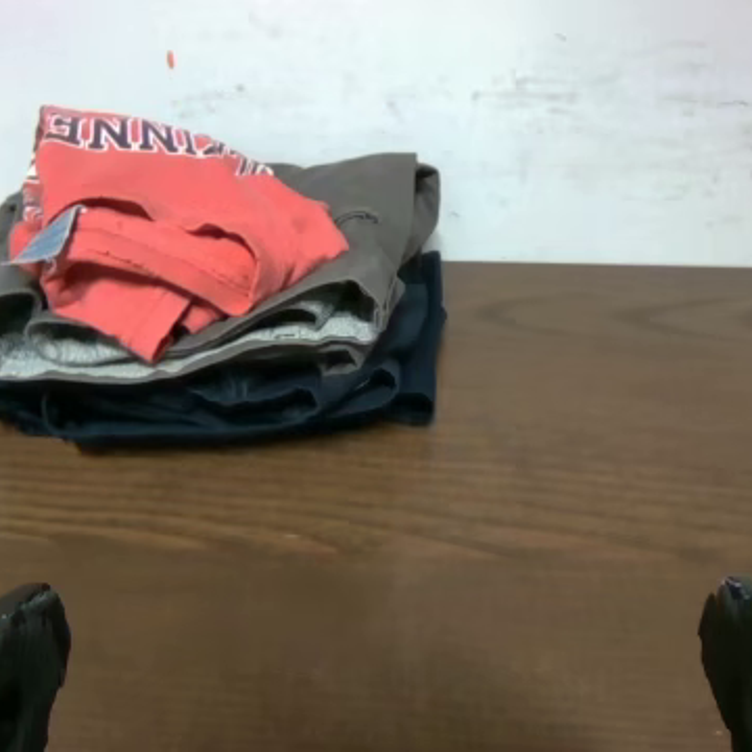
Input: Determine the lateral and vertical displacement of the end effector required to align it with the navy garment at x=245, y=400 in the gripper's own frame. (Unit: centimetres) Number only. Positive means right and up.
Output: -7.3, -9.2
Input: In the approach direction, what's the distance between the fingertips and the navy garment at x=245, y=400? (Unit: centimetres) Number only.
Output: 23.7
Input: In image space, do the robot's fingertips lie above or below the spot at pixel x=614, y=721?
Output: above
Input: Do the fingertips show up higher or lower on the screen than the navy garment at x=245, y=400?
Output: lower
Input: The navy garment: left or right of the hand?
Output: left
